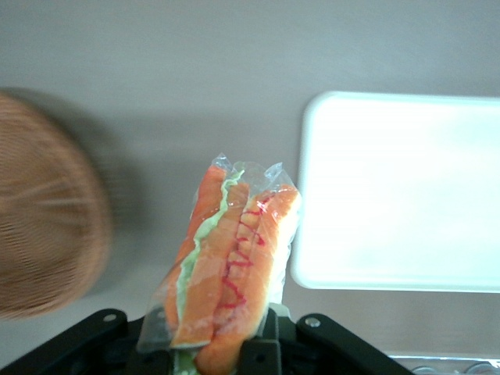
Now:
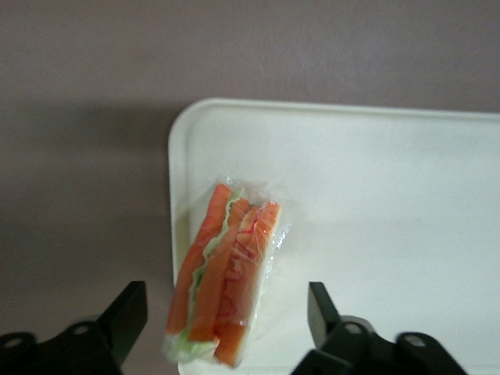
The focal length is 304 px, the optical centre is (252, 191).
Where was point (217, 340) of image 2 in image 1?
moved
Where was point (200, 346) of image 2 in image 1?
moved
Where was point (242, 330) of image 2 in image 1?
moved
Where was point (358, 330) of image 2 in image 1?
on the gripper
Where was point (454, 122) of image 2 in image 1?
[483, 104]
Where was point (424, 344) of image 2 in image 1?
on the gripper
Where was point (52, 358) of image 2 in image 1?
on the gripper
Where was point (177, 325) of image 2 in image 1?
moved
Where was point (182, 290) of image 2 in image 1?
moved
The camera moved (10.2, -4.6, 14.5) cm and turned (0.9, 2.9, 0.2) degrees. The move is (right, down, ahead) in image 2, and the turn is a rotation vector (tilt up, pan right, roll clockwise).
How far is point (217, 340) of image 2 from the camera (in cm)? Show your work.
Same point in image 1: it moved, so can't triangulate
Estimated depth: about 14.6 cm
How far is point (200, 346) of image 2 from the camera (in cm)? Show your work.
Same point in image 1: it moved, so can't triangulate
Estimated depth: about 14.4 cm
